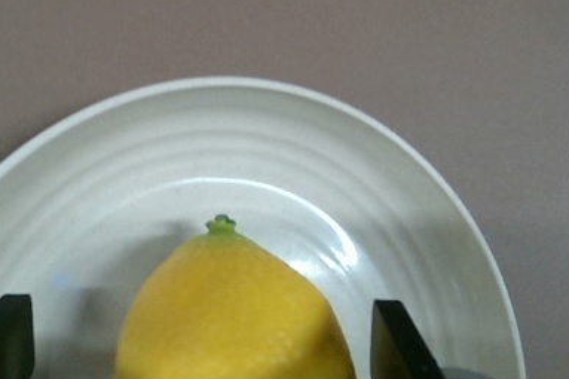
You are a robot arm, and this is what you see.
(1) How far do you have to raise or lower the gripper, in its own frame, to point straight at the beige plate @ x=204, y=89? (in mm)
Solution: up by 67 millimetres
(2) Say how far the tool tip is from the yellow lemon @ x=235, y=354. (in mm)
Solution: 42 millimetres
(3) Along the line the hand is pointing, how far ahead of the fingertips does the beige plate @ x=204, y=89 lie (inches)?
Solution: 0.6 inches
